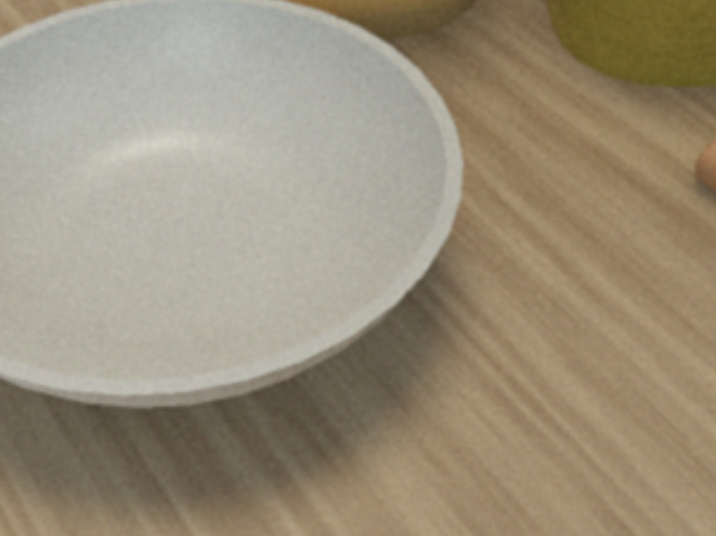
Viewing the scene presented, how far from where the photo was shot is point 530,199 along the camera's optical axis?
26.6 centimetres

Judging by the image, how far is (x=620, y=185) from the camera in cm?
26.9

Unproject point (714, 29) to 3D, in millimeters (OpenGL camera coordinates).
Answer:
(80, 54, -281)

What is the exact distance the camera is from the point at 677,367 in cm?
23.4

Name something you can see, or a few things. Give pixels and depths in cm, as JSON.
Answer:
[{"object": "bowl", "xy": [164, 197], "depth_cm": 26.0}]

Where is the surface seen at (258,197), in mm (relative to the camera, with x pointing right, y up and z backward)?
(-21, 15, -260)

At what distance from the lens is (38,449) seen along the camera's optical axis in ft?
0.722

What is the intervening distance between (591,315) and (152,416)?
8.8 centimetres

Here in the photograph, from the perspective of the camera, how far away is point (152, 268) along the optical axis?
246 mm

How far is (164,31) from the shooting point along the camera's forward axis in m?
0.271

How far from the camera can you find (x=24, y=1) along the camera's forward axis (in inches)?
12.52

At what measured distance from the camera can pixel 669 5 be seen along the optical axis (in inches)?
10.89
